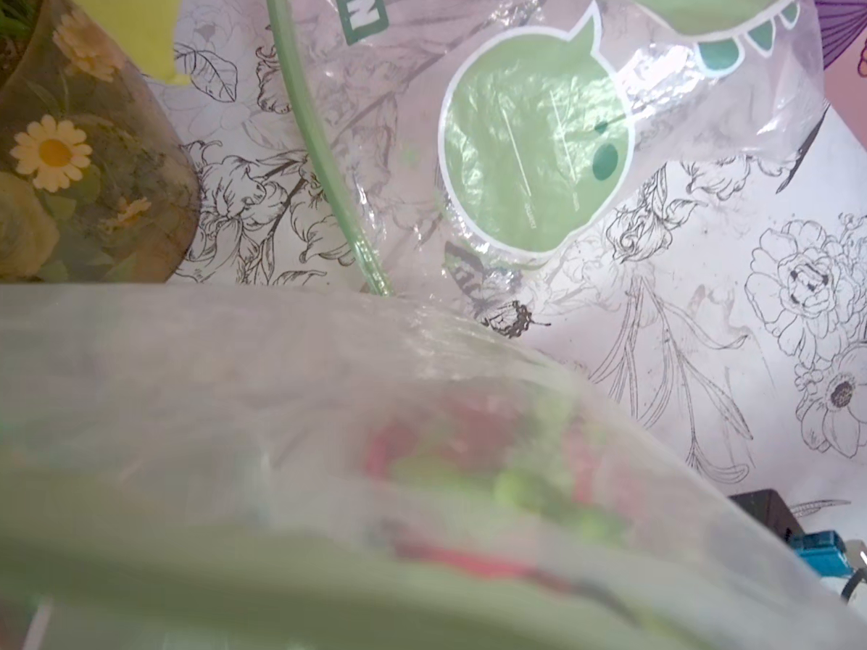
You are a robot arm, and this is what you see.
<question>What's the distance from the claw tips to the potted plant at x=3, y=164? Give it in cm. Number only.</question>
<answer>21.5</answer>
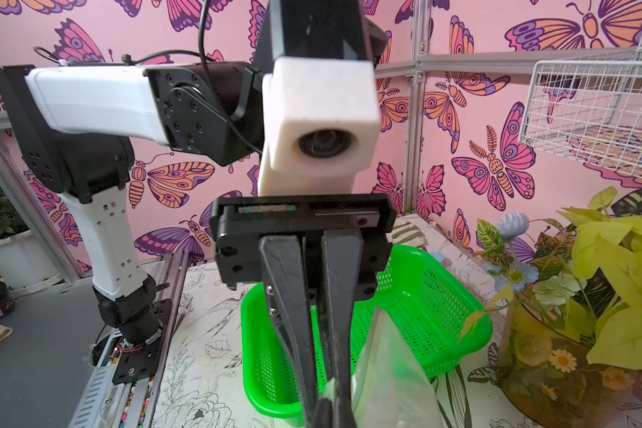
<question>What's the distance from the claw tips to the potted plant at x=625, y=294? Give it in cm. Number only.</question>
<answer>28.9</answer>
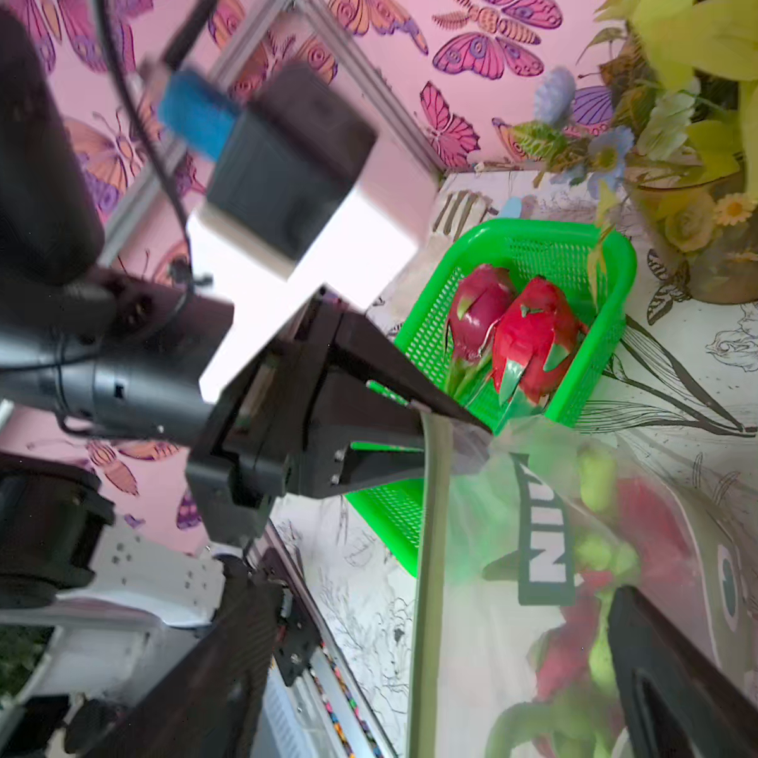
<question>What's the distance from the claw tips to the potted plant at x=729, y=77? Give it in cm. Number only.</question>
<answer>27.3</answer>
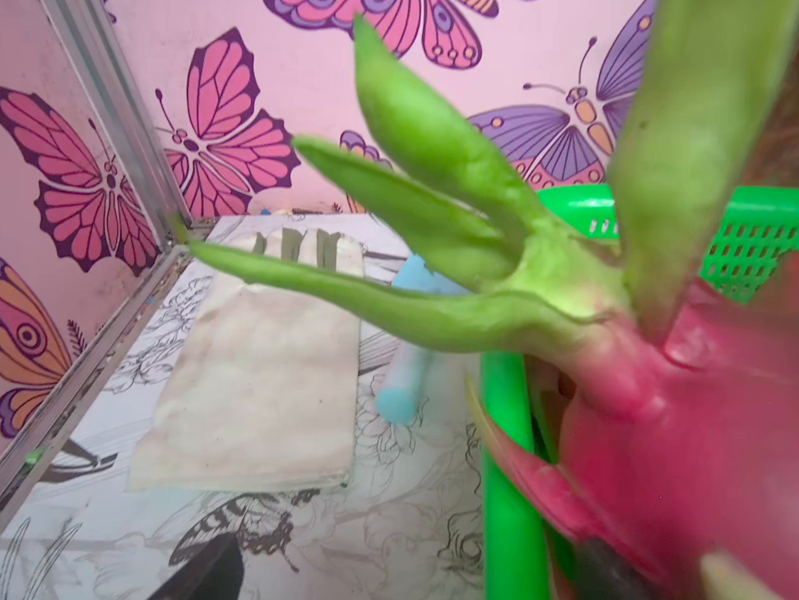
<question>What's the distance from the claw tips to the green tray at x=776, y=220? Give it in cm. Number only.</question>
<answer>28.6</answer>
